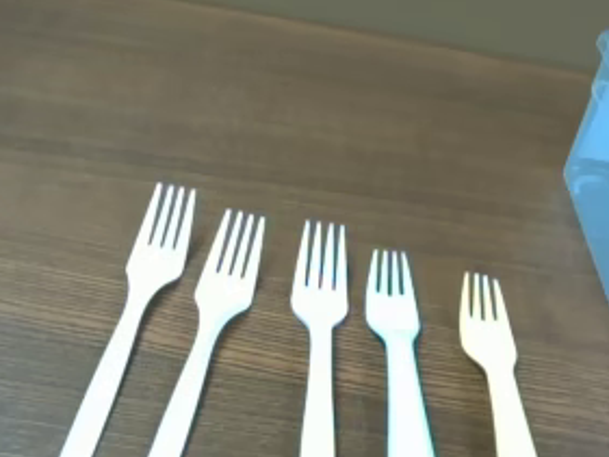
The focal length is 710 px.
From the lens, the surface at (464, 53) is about 0.606 m away.
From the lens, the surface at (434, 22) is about 0.599 m away.
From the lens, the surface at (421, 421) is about 0.302 m away.
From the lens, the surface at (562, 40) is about 0.598 m away.
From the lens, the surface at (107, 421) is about 0.281 m away.
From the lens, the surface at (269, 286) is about 0.352 m away.
